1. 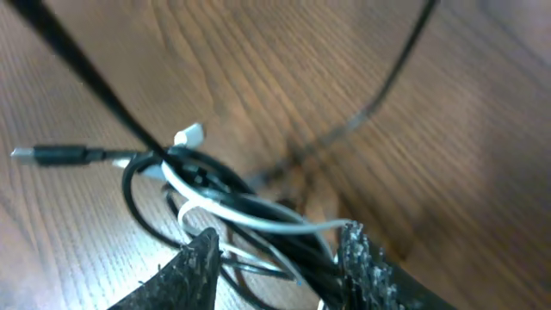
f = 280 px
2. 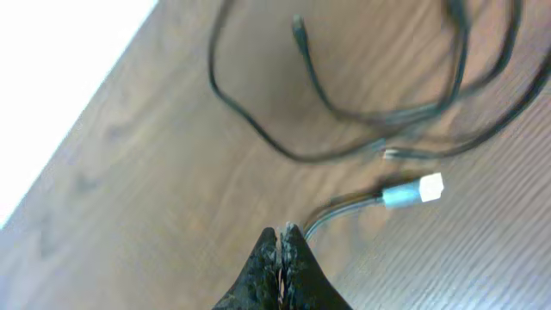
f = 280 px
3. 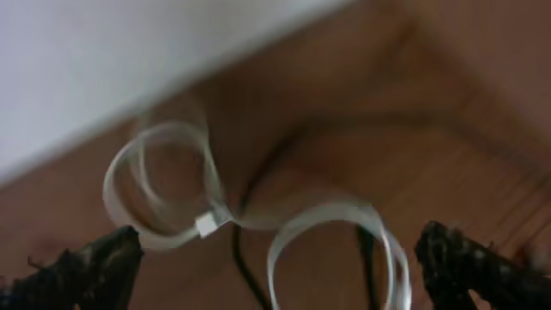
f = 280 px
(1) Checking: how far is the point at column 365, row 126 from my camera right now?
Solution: Estimated at 24.8 centimetres.
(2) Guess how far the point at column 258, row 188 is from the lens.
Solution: The depth is 23.1 centimetres.
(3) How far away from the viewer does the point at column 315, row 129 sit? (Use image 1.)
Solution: Approximately 21.5 centimetres.
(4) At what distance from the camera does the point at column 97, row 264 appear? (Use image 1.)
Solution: 21.0 centimetres or so.
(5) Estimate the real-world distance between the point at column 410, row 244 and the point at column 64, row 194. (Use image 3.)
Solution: That's roughly 28.2 centimetres.
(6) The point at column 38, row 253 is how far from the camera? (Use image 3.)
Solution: That's 21.5 centimetres.
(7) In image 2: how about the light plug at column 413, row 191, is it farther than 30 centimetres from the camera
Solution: no
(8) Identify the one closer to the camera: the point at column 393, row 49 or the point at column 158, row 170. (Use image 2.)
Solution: The point at column 393, row 49, by the look of it.
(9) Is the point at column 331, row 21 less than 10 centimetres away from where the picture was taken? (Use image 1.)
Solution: no
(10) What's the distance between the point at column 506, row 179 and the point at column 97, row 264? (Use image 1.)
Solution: Close to 29.8 centimetres.
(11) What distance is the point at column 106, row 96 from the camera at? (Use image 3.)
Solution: About 22.9 centimetres.
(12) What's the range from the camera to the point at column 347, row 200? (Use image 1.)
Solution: Estimated at 19.6 centimetres.
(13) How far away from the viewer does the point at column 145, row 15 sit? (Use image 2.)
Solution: I'd estimate 34.1 centimetres.
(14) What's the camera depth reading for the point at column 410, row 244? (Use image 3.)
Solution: 21.3 centimetres.
